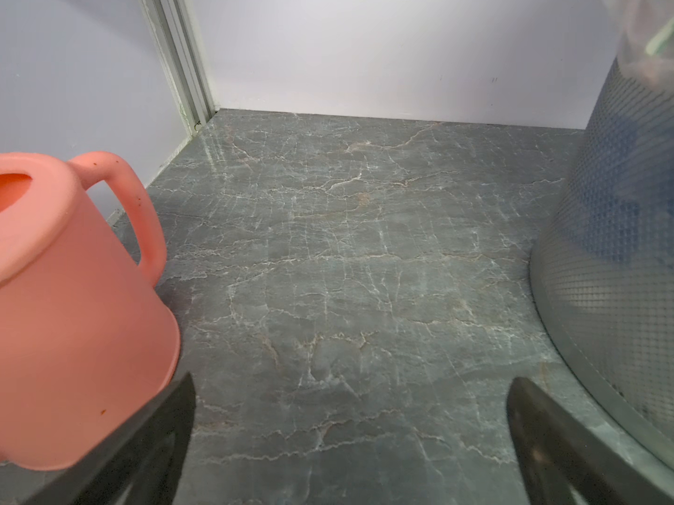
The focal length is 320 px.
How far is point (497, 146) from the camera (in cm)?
36.0
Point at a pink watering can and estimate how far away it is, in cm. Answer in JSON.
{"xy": [34, 335], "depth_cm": 11.6}
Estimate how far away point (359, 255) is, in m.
0.255
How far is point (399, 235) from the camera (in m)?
0.269
